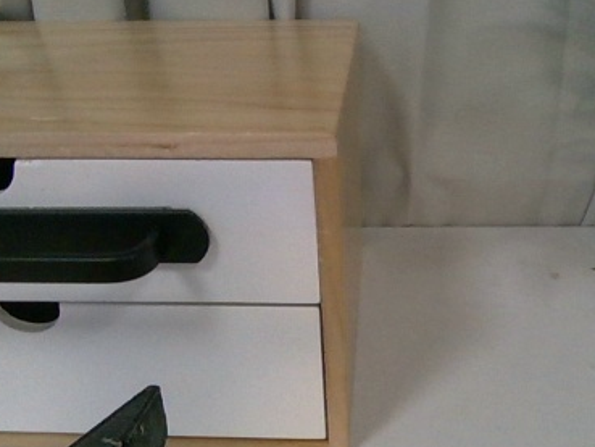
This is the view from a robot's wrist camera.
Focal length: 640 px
[INFO] viewer distance to the drawer at (x=258, y=210): 298 mm
[INFO] the drawer at (x=258, y=210) L/R: left
